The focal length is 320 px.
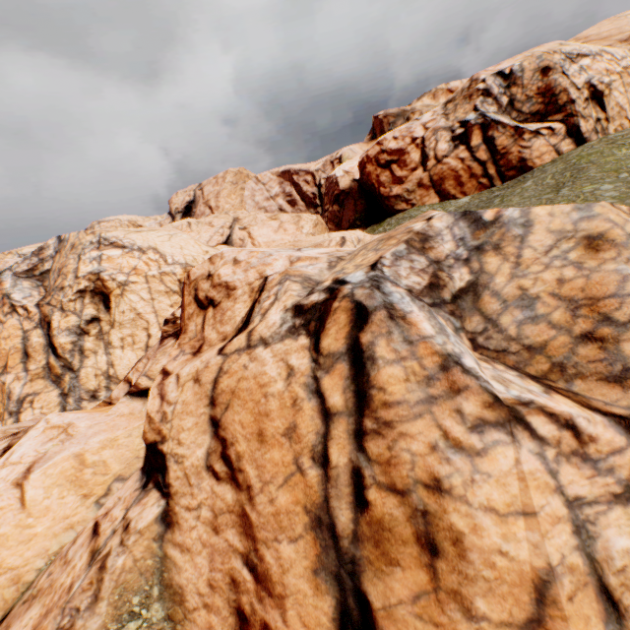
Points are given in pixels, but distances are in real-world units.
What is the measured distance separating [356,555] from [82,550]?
657cm

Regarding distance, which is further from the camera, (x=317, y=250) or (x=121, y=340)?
(x=121, y=340)

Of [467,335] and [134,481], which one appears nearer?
[467,335]

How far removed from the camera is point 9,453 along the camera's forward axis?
32.3 ft

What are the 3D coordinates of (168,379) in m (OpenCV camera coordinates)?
(-3.75, 1.66, 8.09)

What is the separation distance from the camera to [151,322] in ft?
68.1

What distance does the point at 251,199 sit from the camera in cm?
7500

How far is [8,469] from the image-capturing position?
9.24m

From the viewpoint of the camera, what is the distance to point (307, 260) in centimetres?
873

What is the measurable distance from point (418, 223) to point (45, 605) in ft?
36.5

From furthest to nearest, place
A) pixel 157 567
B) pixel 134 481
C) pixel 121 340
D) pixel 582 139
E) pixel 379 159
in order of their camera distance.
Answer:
pixel 379 159, pixel 582 139, pixel 121 340, pixel 134 481, pixel 157 567

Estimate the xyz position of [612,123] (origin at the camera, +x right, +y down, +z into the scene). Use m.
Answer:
(35.07, -22.55, 37.09)

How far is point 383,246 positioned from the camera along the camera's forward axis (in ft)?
23.4

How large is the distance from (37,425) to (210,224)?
33.1 metres

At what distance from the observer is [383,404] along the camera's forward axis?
4.96m

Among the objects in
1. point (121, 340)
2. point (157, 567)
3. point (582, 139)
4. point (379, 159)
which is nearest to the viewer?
point (157, 567)

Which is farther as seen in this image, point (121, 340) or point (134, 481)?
point (121, 340)

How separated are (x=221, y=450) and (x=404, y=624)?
13.6 ft

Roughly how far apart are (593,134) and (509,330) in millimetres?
46349

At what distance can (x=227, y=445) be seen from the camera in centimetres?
654

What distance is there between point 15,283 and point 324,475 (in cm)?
2693

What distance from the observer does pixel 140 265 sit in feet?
70.2

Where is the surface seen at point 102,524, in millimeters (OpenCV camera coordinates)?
(-5022, 4952, 7457)
